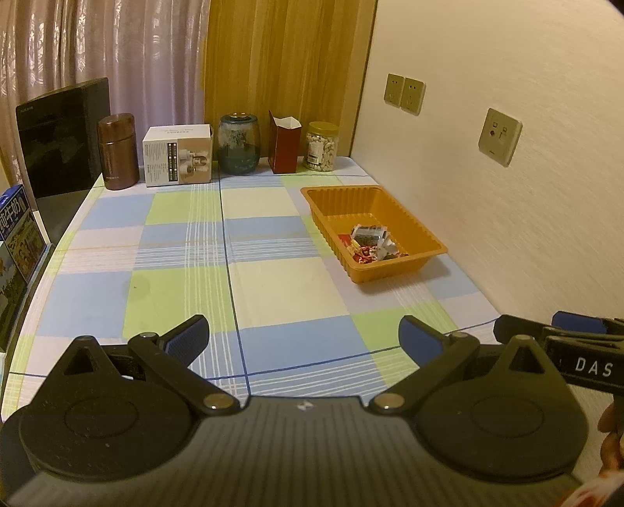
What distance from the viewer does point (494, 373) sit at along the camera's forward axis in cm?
6.2

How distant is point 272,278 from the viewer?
1.604 ft

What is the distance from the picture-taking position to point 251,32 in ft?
2.138

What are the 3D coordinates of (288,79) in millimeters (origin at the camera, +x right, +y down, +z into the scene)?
(-44, -500, 775)

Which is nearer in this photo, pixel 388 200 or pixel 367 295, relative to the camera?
pixel 367 295

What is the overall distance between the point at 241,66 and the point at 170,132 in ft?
0.913

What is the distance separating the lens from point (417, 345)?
0.115 m

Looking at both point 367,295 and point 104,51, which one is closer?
point 367,295

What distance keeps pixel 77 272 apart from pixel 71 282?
27 mm

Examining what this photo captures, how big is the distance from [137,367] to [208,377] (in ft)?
0.947

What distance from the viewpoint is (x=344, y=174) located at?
0.872 m

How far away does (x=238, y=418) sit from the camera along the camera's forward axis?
5.4 cm

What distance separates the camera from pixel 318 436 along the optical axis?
0.162 feet

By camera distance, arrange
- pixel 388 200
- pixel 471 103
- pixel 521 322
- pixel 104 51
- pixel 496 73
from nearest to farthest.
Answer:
pixel 521 322, pixel 496 73, pixel 471 103, pixel 388 200, pixel 104 51

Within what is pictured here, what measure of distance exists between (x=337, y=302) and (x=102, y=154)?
67.8cm

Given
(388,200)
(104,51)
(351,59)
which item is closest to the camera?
(388,200)

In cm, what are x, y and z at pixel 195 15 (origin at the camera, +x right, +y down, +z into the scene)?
(-55.6, -119.2, 107.9)

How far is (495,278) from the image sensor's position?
47.4 centimetres

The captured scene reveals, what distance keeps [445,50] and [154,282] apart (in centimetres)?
76.6

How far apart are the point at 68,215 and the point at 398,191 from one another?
1.138 metres

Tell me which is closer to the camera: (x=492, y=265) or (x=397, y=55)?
(x=492, y=265)

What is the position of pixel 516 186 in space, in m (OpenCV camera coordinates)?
(0.380, -0.106, 0.409)

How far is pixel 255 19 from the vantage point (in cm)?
62.8
